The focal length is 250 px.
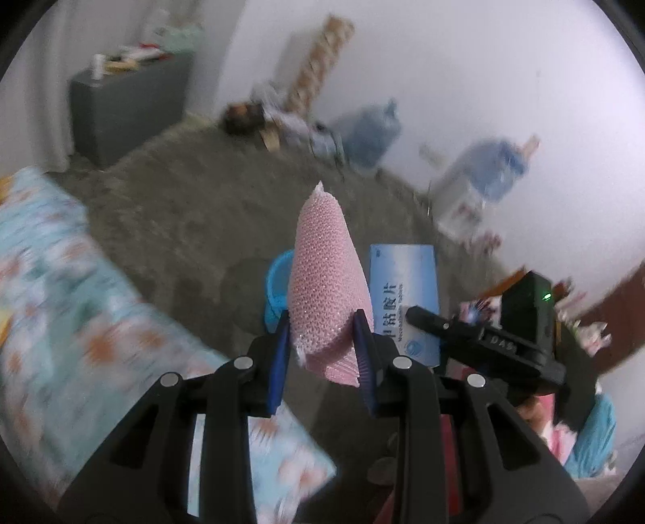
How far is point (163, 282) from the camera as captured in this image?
2.127 feet

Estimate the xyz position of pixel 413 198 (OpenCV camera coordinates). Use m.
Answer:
(0.627, -0.413, 1.584)

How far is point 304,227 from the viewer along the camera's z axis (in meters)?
0.146

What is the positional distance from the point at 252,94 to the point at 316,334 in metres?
1.616

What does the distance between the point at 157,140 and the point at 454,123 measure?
5.506 feet

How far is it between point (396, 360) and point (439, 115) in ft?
5.218

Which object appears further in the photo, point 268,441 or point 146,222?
point 146,222

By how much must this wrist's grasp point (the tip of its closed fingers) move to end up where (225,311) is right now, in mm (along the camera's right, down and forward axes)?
(-289, 124, 557)

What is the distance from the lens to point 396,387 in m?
0.071

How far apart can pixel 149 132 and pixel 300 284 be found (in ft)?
4.076

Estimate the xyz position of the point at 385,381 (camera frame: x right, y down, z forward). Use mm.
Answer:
(21, 41, 74)

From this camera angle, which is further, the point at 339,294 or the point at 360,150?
the point at 360,150

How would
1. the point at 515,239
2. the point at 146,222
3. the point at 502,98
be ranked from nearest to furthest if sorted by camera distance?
1. the point at 146,222
2. the point at 502,98
3. the point at 515,239

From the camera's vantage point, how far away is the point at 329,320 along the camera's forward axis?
0.374ft

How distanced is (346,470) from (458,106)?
179.8 centimetres

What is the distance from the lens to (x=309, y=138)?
4.175ft

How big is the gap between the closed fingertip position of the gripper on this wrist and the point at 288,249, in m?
0.794

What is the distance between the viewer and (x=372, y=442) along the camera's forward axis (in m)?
0.591

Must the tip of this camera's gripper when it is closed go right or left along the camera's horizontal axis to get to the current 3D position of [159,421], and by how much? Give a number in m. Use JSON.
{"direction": "left", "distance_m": 0.047}

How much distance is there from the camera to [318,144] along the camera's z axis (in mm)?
1274

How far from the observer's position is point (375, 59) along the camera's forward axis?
1.057 metres

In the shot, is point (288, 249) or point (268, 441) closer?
point (268, 441)

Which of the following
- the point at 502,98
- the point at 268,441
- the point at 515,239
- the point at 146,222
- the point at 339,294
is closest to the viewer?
the point at 339,294

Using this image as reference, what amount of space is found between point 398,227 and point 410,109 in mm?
744

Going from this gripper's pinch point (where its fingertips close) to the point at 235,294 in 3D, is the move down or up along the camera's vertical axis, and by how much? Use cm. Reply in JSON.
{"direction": "down", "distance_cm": 7.8}

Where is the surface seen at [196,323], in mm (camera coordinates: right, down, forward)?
(-361, 188, 629)

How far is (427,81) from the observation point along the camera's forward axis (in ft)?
3.498
